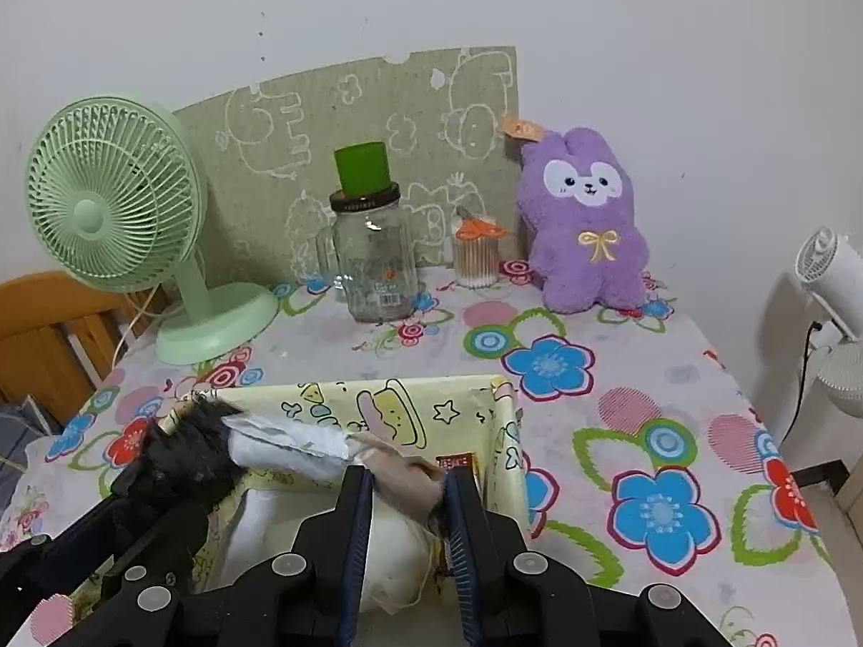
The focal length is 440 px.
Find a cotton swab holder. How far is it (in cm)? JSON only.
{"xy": [476, 255], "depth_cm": 48.1}
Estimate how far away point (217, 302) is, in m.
0.53
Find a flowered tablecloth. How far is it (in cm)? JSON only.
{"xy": [625, 394], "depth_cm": 33.0}
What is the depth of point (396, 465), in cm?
11.8
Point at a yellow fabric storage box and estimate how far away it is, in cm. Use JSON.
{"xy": [410, 409], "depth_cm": 23.1}
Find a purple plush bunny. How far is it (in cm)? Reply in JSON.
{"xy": [585, 223], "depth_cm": 40.3}
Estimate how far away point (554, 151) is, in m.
0.43
